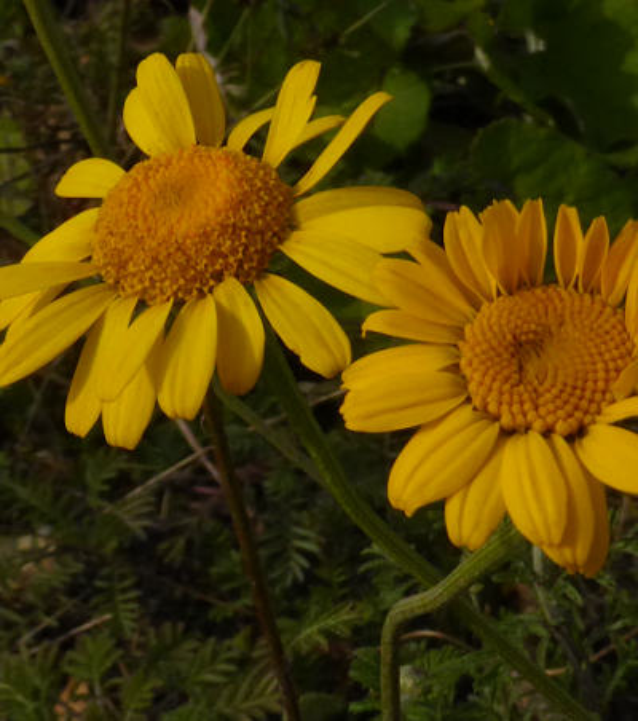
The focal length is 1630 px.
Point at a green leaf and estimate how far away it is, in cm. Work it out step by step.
Pixel: (402, 109)
Endpoints: (397, 149), (409, 70)
Size in pixels = sqrt((409 - 397)^2 + (149 - 70)^2) = 80 px
Actual size ≈ 1.0 cm
Distance = focal length * actual size / size in pixels = 1630 * 1.0 / 80 = 20.4 cm
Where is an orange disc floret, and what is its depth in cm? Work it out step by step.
Pixel: (190, 224)
Endpoints: (93, 256), (291, 190)
Size in pixels = sqrt((291 - 93)^2 + (256 - 190)^2) = 209 px
Actual size ≈ 1.7 cm
Distance = focal length * actual size / size in pixels = 1630 * 1.7 / 209 = 13.3 cm
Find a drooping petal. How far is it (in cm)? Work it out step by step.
Pixel: (374, 225)
Endpoints: (297, 220), (429, 228)
Size in pixels = sqrt((429 - 297)^2 + (228 - 220)^2) = 132 px
Actual size ≈ 1.1 cm
Distance = focal length * actual size / size in pixels = 1630 * 1.1 / 132 = 13.6 cm
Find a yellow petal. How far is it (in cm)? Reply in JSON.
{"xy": [574, 504], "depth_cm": 11.7}
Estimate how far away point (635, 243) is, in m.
0.124
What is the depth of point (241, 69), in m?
0.217
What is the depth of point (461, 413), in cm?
12.3
